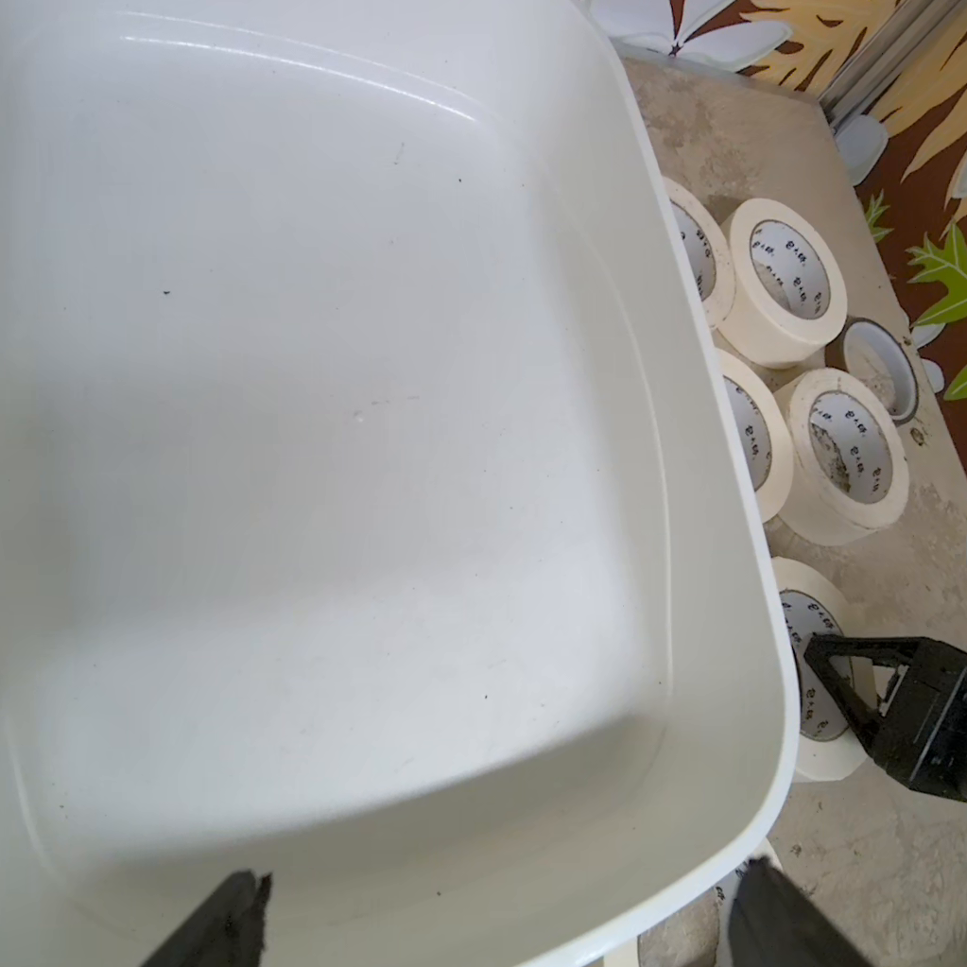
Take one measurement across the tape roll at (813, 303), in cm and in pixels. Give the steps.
Real size: about 12.2 cm
Edges: (778, 366), (787, 207)
Apparent size = sqrt((787 - 778)^2 + (366 - 207)^2) = 159 px
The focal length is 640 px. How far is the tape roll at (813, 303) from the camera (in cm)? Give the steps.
Distance = focal length * real size / apparent size = 640 * 12.2 / 159 = 49.1 cm
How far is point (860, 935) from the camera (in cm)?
38.3
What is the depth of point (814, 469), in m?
0.427
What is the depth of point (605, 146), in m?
0.372
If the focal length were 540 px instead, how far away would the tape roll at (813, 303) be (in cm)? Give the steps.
Distance = focal length * real size / apparent size = 540 * 12.2 / 159 = 41.4 cm
